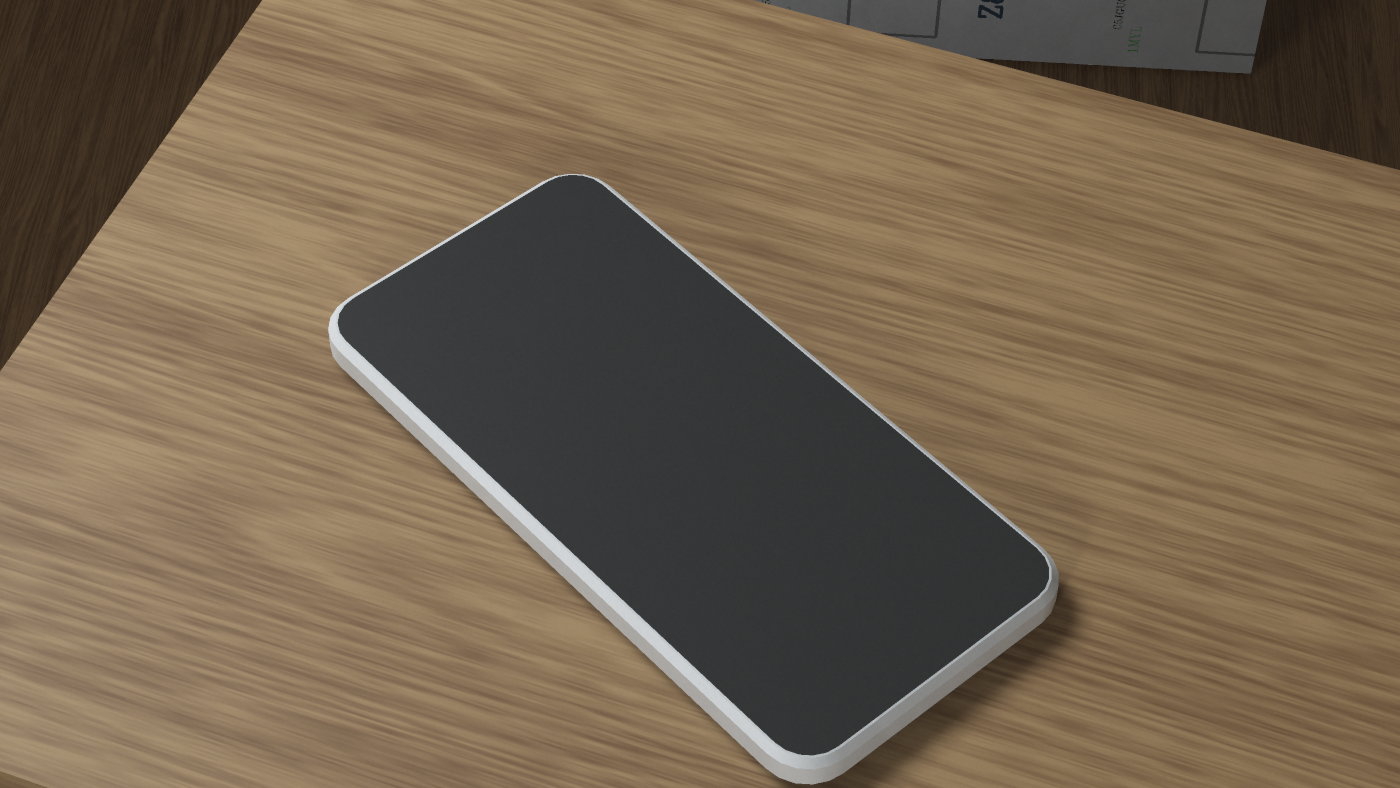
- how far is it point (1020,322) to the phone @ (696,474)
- 8.4 cm.
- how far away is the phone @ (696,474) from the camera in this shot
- 58.4 cm.
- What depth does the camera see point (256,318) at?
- 62.0 cm.
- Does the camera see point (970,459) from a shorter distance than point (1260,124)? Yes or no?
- Yes.
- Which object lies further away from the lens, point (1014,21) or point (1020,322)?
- Point (1014,21).
